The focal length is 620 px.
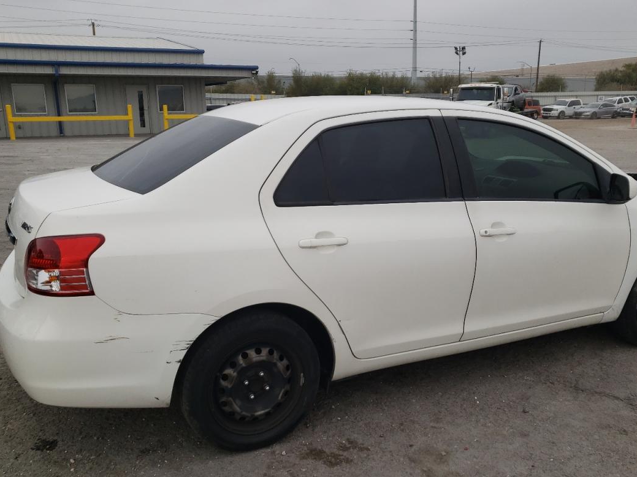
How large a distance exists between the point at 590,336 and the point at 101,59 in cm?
2895

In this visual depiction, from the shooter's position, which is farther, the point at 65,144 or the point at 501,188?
the point at 65,144

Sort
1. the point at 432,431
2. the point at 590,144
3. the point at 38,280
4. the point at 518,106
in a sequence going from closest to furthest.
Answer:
the point at 38,280 < the point at 432,431 < the point at 590,144 < the point at 518,106

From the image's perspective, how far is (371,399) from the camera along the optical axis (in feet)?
11.6

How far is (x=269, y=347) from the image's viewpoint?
9.60 feet

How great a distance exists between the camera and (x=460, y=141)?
3.47 metres

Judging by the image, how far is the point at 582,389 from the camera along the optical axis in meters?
3.65

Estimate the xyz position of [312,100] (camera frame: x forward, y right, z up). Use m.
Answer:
(3.50, -0.03, 0.77)

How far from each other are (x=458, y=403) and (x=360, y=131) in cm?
162

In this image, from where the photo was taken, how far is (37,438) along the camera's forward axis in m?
3.10

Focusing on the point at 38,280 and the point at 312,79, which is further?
the point at 312,79

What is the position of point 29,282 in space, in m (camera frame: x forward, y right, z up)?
(2.65, -1.21, -0.19)

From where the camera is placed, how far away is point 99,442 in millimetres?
3091

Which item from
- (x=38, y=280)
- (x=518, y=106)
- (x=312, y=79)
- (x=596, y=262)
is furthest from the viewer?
(x=312, y=79)

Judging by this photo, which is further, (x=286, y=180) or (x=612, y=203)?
(x=612, y=203)

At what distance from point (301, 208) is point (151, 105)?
96.6ft

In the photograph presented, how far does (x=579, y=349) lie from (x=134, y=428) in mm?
2950

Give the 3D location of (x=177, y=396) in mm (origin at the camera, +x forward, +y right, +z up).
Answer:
(3124, -706, -794)

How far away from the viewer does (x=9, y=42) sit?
29424 mm

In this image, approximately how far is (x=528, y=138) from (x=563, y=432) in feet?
5.63

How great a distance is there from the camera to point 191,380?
277 cm

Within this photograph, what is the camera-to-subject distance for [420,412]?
11.1 feet

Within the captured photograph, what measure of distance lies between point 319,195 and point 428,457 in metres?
1.38
